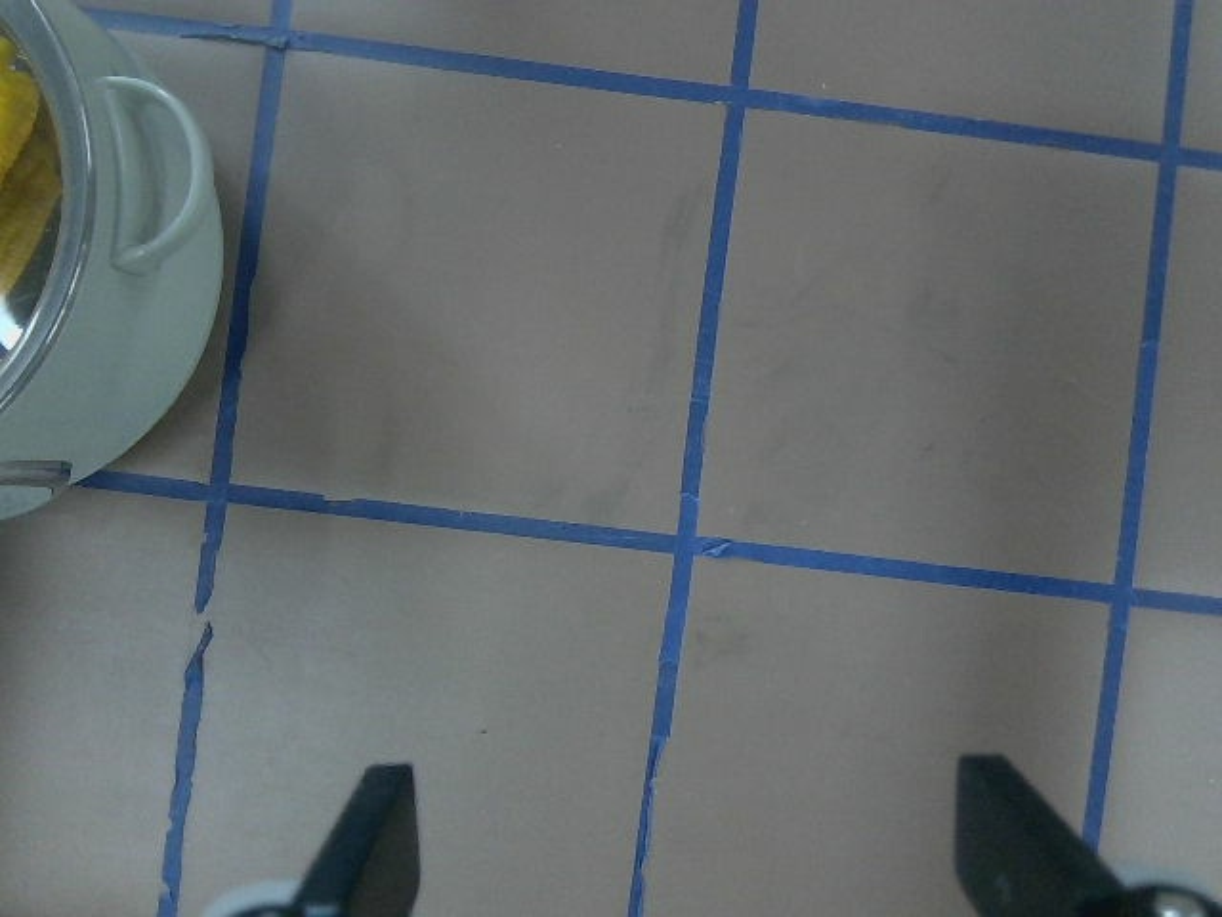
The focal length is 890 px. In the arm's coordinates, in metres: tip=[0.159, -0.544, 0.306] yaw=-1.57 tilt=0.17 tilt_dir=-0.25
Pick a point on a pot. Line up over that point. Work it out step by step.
Pot: pixel (117, 325)
Spot straight below the gripper: (620, 606)
Offset right in the image ≈ -0.203 m
Offset up in the image ≈ 0.129 m
Image right, in the arm's axes = (cos(yaw), sin(yaw)) = (cos(-1.57), sin(-1.57)) = (0.001, -1.000)
Image up, in the arm's axes = (-sin(yaw), cos(yaw)) = (1.000, 0.001)
Move = offset right × image right + offset up × image up = -0.203 × (0.001, -1.000) + 0.129 × (1.000, 0.001) = (0.129, 0.203) m
New position = tip + move = (0.159, -0.544) + (0.129, 0.203) = (0.288, -0.341) m
Distance to move = √(0.129² + 0.203²) = 0.241 m
Lined up before moving (within 0.02 m)? 0.241 ≥ 0.02, so no
